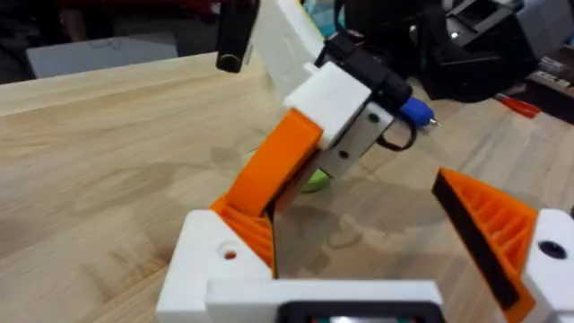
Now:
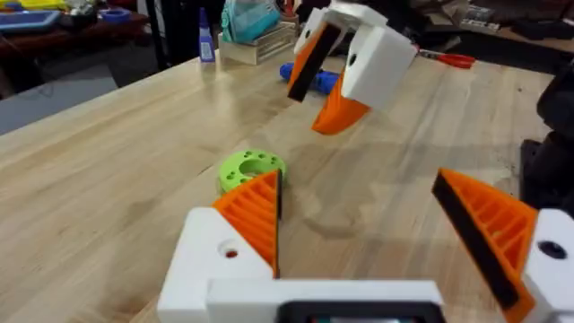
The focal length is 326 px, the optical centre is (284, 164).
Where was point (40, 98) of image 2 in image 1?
[107, 49]
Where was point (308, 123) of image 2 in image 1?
hidden
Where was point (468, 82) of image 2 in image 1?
[529, 131]
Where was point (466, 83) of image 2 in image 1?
[526, 132]
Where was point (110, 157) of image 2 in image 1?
[170, 116]
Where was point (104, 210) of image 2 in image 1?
[157, 162]
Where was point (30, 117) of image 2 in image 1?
[95, 64]
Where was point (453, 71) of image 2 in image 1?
[515, 116]
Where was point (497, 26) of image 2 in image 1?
[567, 84]
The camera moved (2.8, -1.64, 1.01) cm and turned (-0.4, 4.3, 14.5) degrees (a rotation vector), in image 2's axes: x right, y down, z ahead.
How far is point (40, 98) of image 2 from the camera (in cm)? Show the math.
Same point in image 1: (107, 49)
Lens distortion: small
Without the rotation = (107, 49) rotated by (0.4, -4.3, -14.5) degrees = (49, 94)
Parallax in x = 49 - 40 = 9 px, too small to triangulate
Depth by eye ~ 129.0 cm
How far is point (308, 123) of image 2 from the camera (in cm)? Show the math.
Same point in image 1: hidden, so can't triangulate
Depth by eye ~ 56.7 cm
